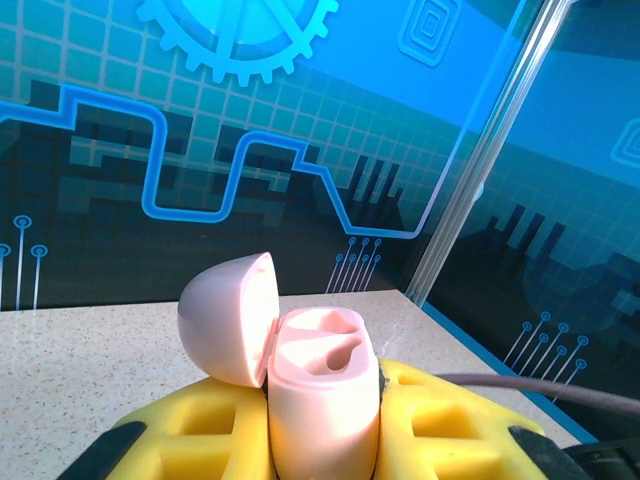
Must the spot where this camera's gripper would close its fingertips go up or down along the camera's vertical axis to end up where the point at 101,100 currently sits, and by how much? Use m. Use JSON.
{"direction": "up", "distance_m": 0.197}

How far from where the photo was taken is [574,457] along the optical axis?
16.2 cm

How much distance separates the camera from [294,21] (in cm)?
52.9

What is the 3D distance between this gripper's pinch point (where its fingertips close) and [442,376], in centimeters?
62.9

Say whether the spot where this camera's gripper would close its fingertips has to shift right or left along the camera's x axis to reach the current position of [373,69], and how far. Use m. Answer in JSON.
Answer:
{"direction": "right", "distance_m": 0.086}

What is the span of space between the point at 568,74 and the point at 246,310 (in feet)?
2.949

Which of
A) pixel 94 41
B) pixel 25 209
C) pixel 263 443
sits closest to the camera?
pixel 263 443

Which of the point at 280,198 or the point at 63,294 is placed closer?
the point at 63,294

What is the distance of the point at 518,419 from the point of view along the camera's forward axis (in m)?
0.064

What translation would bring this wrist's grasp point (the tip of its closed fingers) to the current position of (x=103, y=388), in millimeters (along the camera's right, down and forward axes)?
(-247, 135, 345)

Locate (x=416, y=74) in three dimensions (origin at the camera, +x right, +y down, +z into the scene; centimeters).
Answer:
(17.1, -29.1, 68.4)

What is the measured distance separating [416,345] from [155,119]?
591 millimetres

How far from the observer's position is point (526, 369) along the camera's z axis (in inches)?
30.71

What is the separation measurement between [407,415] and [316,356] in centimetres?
1.9

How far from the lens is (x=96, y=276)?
54.3 centimetres

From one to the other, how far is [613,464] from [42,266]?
590 mm

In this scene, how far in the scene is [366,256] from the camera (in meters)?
0.840

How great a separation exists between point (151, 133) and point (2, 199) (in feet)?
0.599

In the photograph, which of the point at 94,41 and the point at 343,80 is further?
the point at 343,80

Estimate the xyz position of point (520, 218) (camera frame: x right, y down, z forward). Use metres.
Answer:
(0.417, -0.044, 0.805)

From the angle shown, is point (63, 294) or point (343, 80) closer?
point (63, 294)

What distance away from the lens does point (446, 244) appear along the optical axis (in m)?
0.924

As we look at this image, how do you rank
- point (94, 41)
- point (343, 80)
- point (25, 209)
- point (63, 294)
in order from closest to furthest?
1. point (94, 41)
2. point (25, 209)
3. point (63, 294)
4. point (343, 80)

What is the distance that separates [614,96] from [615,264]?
29.8 centimetres

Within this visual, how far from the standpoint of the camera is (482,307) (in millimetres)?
862

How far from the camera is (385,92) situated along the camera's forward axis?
66.6 centimetres

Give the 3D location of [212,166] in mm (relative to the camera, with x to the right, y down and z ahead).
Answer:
(-155, -105, 563)
